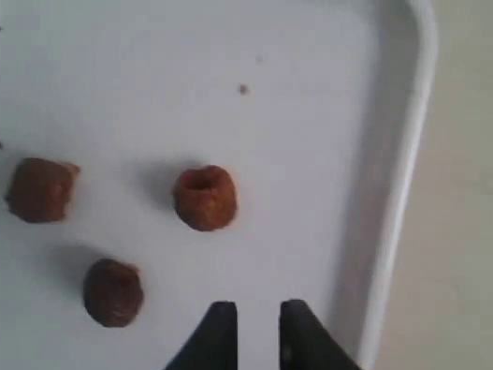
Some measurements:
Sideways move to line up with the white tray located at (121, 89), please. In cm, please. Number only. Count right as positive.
-5.5
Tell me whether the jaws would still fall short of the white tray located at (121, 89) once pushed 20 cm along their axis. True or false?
false
